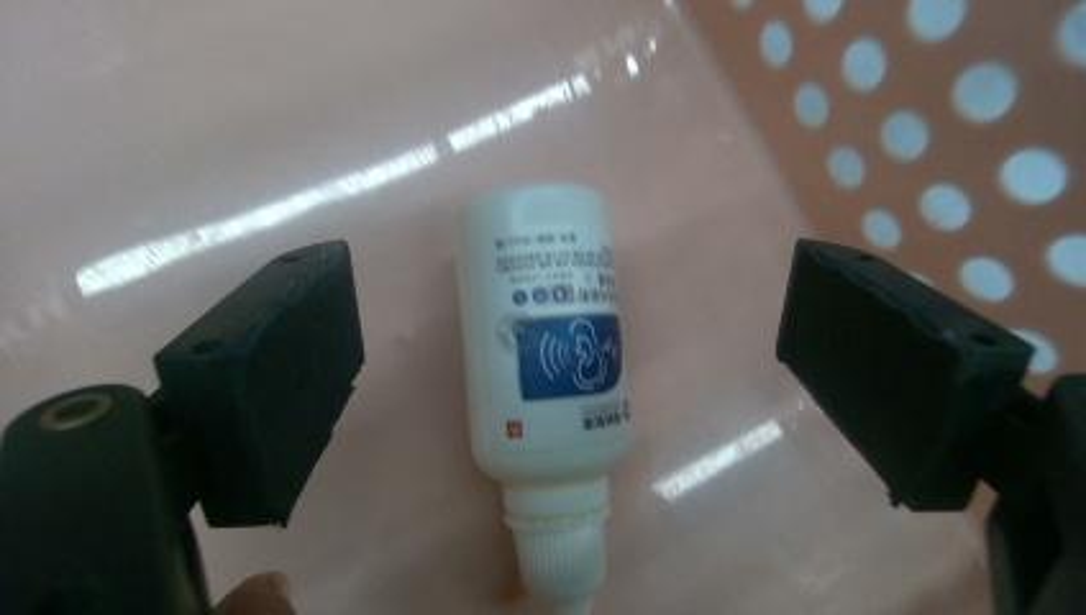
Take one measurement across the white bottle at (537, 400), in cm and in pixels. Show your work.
Actual size ~ 2.8 cm
Edges: (469, 406), (625, 394)
Size in the image = sqrt((625 - 469)**2 + (406 - 394)**2) = 156 px
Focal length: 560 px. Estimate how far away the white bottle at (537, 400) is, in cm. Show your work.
Distance = focal length * actual size / size in the image = 560 * 2.8 / 156 = 10.1 cm
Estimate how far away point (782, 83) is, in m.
0.120
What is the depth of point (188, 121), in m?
0.122
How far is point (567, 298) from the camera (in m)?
0.097
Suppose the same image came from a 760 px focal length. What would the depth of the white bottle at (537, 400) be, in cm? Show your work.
Distance = focal length * actual size / size in the image = 760 * 2.8 / 156 = 13.6 cm
